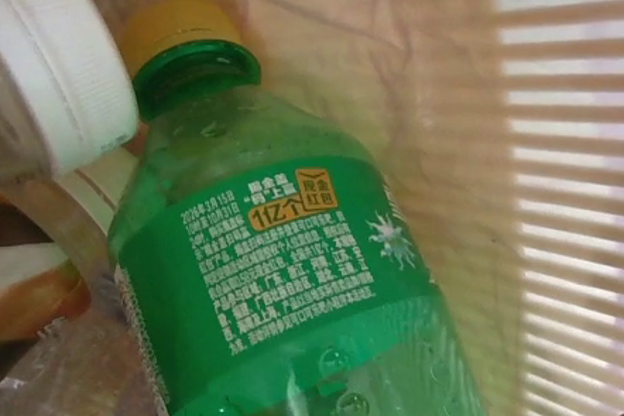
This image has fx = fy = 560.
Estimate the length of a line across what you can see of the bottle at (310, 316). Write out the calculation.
True span ~ 5.3 cm
Opposite edges: (160, 395), (422, 259)
Span in the image = sqrt((422 - 160)**2 + (395 - 259)**2) = 295 px
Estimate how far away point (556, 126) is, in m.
0.09
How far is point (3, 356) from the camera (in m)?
0.11
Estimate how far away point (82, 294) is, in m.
0.13
